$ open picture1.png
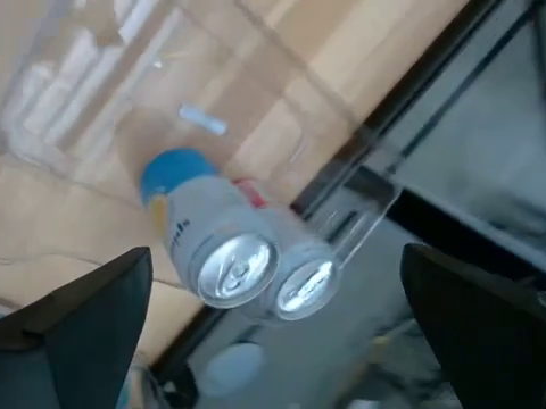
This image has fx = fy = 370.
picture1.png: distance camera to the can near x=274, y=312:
25.2 cm
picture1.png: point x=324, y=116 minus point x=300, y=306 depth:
9.8 cm
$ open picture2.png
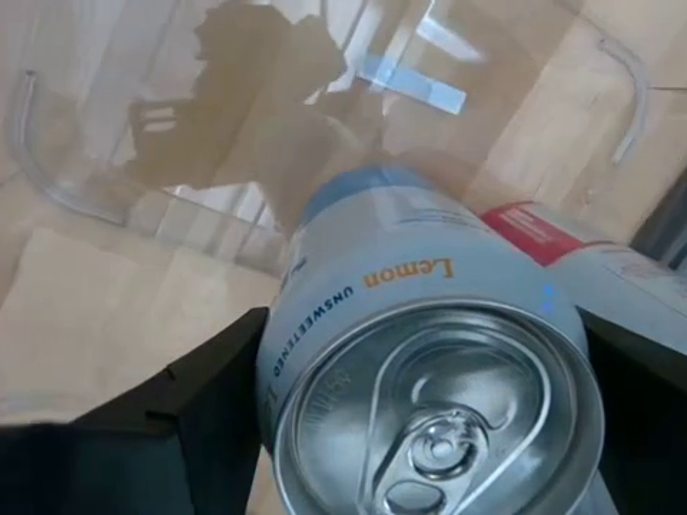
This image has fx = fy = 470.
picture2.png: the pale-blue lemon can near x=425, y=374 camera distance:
6.7 cm
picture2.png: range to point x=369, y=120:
18.4 cm
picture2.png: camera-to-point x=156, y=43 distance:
16.1 cm
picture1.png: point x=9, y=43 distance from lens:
20.4 cm
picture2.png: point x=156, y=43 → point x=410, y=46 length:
9.1 cm
